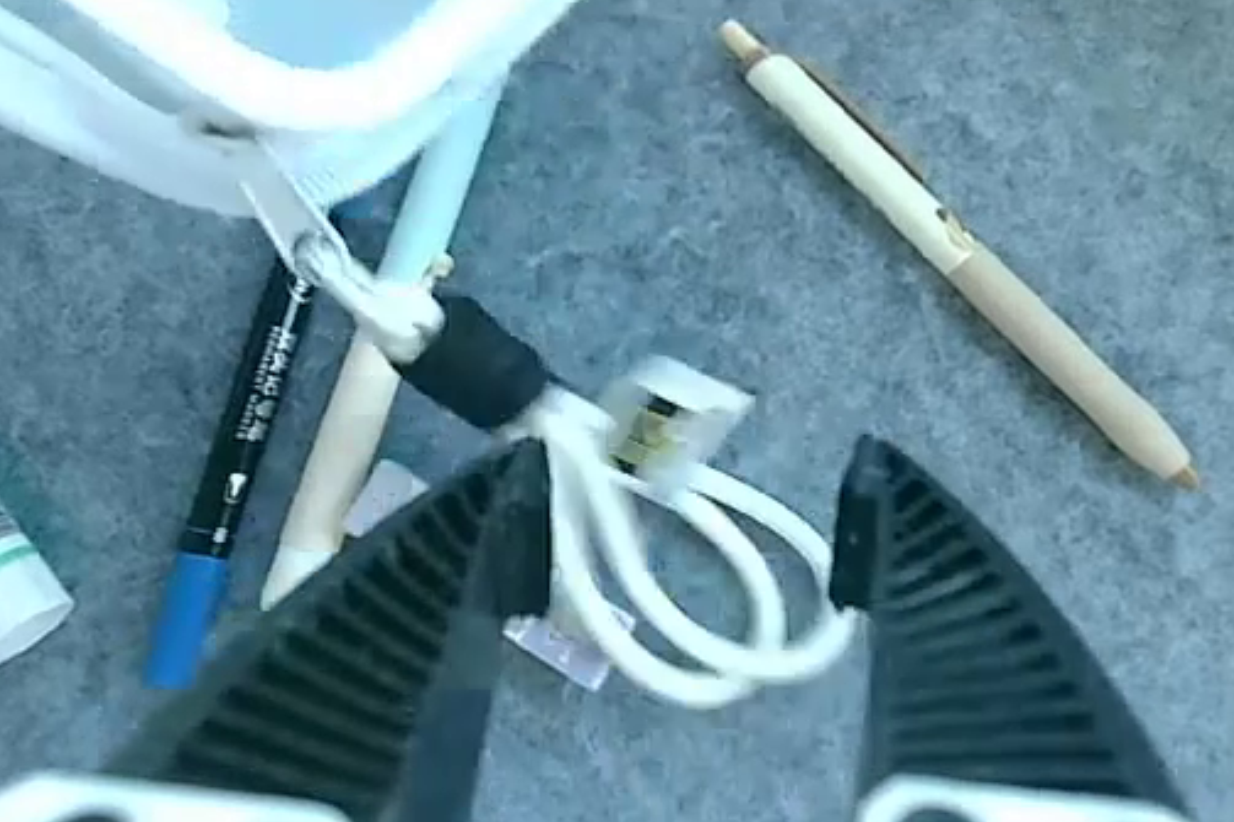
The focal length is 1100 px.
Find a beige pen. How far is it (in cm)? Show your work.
Pixel: (953, 246)
Endpoints: (726, 22), (1194, 487)
Apparent size = √((1194 − 726)² + (487 − 22)²) = 660 px
Actual size ≈ 14.4 cm
Distance = focal length × actual size ÷ apparent size = 1100 × 14.4 ÷ 660 = 24.0 cm
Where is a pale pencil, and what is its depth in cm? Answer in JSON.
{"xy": [342, 464], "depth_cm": 22.5}
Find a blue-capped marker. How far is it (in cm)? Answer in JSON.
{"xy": [229, 464], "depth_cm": 22.4}
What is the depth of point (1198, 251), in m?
0.26
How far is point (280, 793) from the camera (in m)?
0.08
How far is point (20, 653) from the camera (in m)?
0.22
